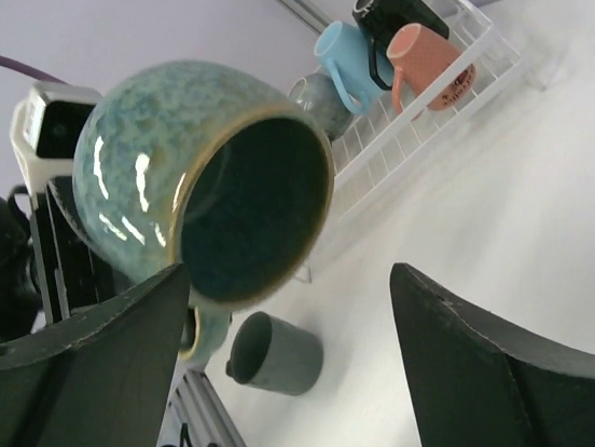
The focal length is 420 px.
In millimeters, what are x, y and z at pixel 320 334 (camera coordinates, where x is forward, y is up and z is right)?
(569, -148, 31)

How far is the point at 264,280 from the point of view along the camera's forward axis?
0.194 metres

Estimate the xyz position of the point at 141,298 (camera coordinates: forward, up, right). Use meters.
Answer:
(0.107, -0.019, -0.039)

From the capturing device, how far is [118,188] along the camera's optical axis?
15.0 cm

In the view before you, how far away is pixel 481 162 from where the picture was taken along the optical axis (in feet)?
1.549

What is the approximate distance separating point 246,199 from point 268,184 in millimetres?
15

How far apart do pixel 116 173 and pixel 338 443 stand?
0.425 meters

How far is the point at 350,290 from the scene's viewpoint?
21.91 inches

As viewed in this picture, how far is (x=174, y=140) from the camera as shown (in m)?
0.143

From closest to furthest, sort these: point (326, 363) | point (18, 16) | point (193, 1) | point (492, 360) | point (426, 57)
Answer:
point (492, 360) → point (426, 57) → point (326, 363) → point (18, 16) → point (193, 1)

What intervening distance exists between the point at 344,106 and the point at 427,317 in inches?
21.79

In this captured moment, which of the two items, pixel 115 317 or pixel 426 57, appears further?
pixel 426 57

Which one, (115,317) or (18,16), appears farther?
(18,16)

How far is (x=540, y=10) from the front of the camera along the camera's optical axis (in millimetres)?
496

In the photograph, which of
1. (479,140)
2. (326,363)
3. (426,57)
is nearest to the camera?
(426,57)

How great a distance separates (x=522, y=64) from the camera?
421 mm

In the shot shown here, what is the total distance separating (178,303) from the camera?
0.443 feet

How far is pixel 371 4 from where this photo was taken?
0.503 meters

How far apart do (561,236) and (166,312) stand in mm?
364

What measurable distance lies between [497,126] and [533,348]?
458 millimetres

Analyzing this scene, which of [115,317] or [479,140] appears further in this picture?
[479,140]

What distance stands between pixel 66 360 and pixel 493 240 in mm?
419

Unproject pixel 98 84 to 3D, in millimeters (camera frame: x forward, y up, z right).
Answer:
(678, 225, -323)
